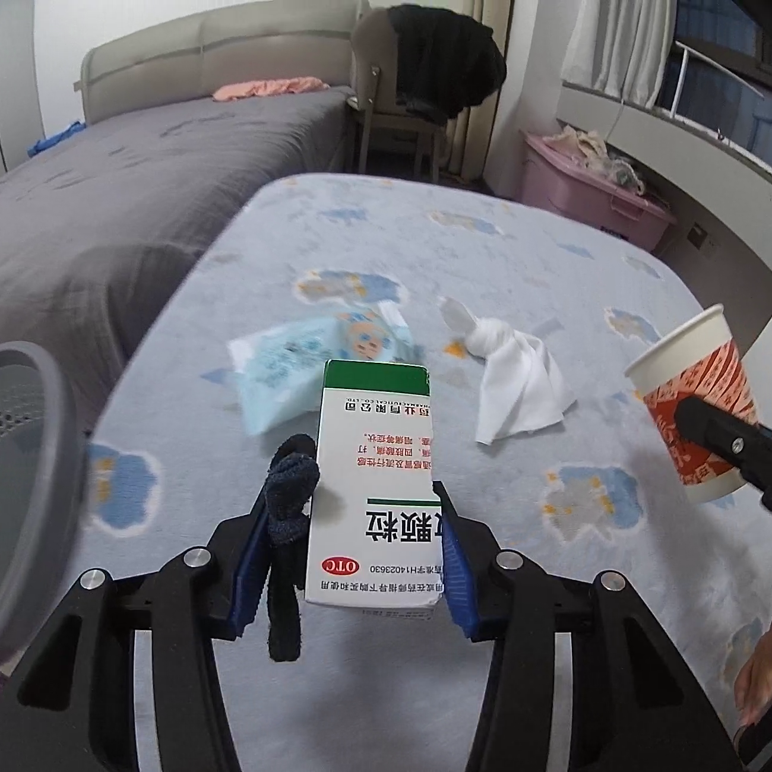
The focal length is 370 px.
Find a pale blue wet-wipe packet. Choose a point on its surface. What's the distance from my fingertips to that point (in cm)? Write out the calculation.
Where the fingertips would meet: at (353, 492), depth ≈ 13.1 cm
Pale blue wet-wipe packet: at (279, 363), depth ≈ 19.8 cm
Ahead = object depth − fingertip depth = 19.8 − 13.1 = 6.7 cm
Right of the fingertips ≈ -4.1 cm
Down from the fingertips ≈ -5.4 cm
Distance = √(ahead² + right² + down²) = √(6.7² + (-4.1)² + (-5.4)²) = 9.5 cm
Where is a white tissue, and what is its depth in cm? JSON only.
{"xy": [523, 395], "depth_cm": 21.4}
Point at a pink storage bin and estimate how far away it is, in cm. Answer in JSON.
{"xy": [556, 186], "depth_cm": 88.2}
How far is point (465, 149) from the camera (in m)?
1.563
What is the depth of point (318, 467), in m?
0.104
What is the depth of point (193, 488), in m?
0.176
